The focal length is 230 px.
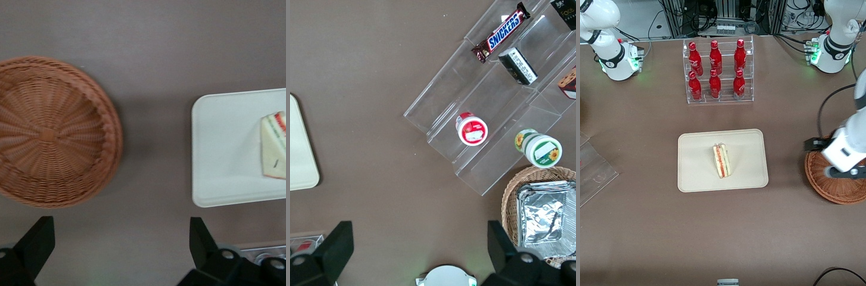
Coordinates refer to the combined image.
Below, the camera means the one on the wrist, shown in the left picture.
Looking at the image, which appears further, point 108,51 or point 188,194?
point 188,194

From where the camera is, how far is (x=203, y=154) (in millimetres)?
512

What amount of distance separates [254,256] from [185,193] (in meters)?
0.289

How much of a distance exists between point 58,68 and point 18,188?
0.262 meters

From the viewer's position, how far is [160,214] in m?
0.559

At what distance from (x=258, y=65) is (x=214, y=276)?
0.474 m

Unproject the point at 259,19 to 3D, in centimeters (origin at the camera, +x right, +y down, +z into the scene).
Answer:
(21.8, -23.0, 43.5)

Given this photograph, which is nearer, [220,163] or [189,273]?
[189,273]

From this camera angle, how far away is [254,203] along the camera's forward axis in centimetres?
56.8

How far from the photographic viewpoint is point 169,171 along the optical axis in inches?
20.58

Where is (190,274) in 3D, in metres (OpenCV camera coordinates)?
(0.018, 0.048, 0.084)

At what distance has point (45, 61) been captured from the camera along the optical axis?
0.378 meters

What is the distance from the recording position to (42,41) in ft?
1.378

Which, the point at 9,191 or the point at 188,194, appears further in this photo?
the point at 188,194

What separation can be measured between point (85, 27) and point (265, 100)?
38.5 cm

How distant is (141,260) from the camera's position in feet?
1.969

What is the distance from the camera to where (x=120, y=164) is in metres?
0.508
